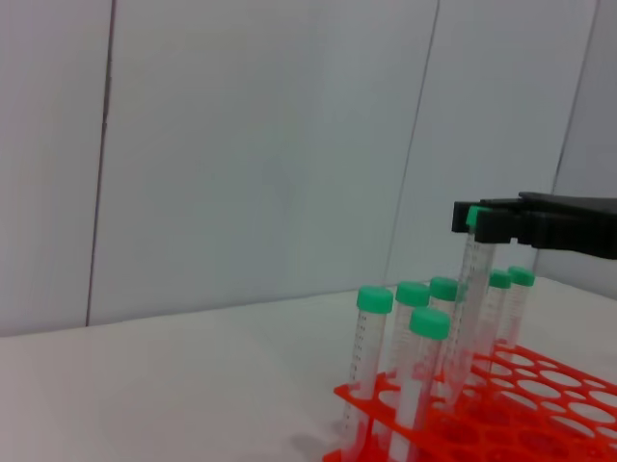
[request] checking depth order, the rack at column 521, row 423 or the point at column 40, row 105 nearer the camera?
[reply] The rack at column 521, row 423
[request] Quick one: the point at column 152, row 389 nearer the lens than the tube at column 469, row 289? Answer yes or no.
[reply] No
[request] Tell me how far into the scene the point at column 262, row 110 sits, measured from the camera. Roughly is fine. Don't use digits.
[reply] Five hundred seventy-six millimetres
